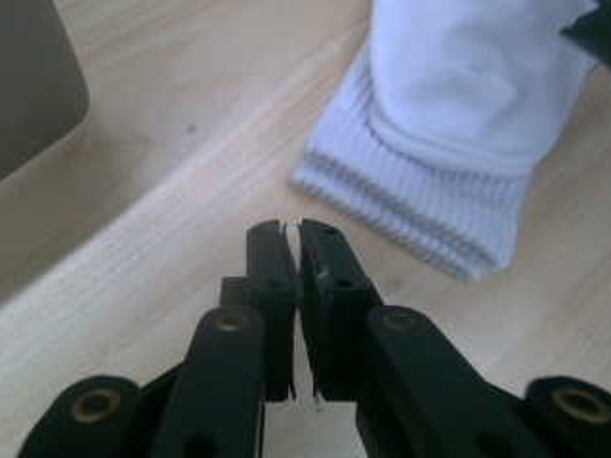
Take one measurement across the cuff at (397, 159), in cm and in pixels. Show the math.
Physical span: about 7.5 cm
Opposite edges: (324, 114), (516, 232)
Apparent span = sqrt((516 - 324)^2 + (232 - 114)^2) = 225 px
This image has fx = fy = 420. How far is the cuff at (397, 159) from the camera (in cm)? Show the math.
Distance = focal length * physical span / apparent span = 420 * 7.5 / 225 = 14.0 cm
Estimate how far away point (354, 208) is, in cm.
13.7
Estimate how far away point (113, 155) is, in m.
0.132
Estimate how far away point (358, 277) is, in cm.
6.7
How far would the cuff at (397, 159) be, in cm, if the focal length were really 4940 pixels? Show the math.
Distance = focal length * physical span / apparent span = 4940 * 7.5 / 225 = 164.7 cm
